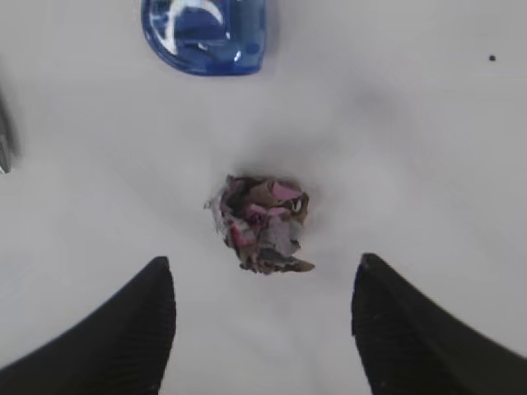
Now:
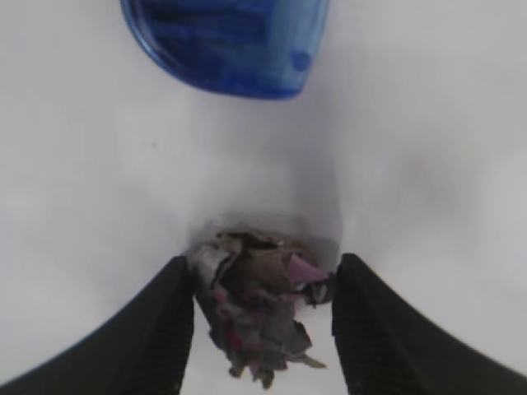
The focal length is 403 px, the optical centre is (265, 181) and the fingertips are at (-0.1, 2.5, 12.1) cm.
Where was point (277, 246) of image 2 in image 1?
[266, 180]
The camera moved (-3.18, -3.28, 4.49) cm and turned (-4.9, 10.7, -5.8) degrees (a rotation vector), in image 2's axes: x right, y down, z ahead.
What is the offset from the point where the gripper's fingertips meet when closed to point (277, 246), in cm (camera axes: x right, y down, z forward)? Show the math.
Match in image 1: (266, 180)
Lens distortion: small
Without the rotation = (266, 180) rotated by (4.9, -10.7, 5.8) degrees = (192, 141)
Disparity in y = 141 − 246 = -105 px
Pixels from centre = 141 − 181 = -40 px
Depth = (focal length × move down − pixels from centre × move ahead) / disparity = (403 × (-3.28) − (-40) × 4.49) / (-105) = (-1321.84 − (-179.6)) / (-105) = -1142.24 / (-105) = 10.9 cm
Right of the camera = (x − centre x) × depth / focal length = (277 − 265) × 10.9 / 403 = 0.3 cm
Down from the camera = (y − centre y) × depth / focal length = (246 − 181) × 10.9 / 403 = 1.8 cm
From the fingertips = (right, down, depth) − fingertips = (0.3, 1.8, 10.9) − (-0.1, 2.5, 12.1) = (0.4, -0.7, -1.2) cm
Would the fingertips close on that exact spot? maybe
